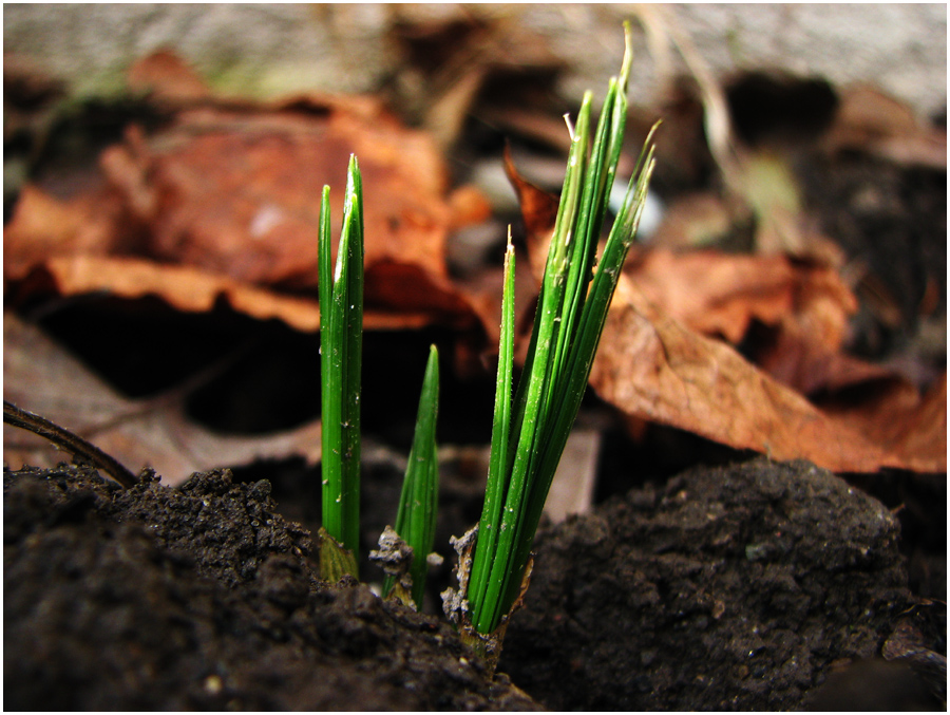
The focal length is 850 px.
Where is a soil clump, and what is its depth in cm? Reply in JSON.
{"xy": [711, 593], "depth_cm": 10.6}
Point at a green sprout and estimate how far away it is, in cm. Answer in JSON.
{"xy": [551, 352], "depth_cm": 8.8}
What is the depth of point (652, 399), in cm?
12.0
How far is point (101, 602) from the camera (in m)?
0.071
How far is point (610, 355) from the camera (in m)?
0.124
